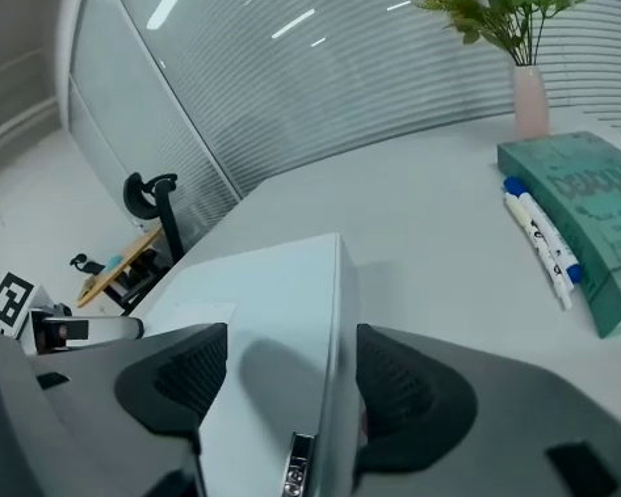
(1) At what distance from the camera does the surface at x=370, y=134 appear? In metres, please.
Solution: 0.546 metres or so.
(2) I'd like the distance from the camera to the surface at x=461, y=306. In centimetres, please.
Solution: It's roughly 14.6 centimetres from the lens.
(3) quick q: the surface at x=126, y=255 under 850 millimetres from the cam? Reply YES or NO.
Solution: NO
